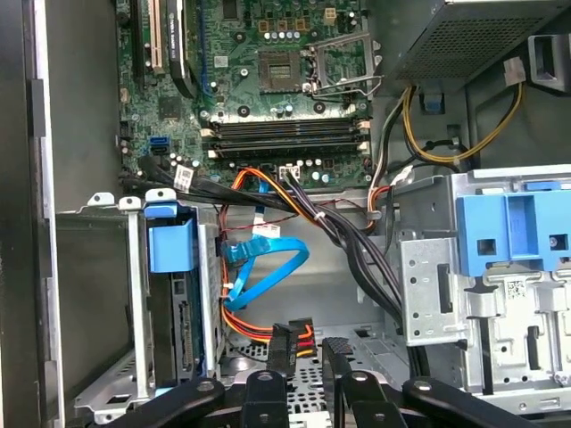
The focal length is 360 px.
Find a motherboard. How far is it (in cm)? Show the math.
Pixel: (235, 85)
Edge pixels: (119, 95), (371, 95)
Span in the image = 371 - 119 = 252 px
True span ~ 24.0 cm
Distance = focal length * true span / span in the image = 360 * 24.0 / 252 = 34.3 cm
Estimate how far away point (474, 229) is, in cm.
19.7
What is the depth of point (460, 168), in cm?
34.3
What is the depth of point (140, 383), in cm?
20.2
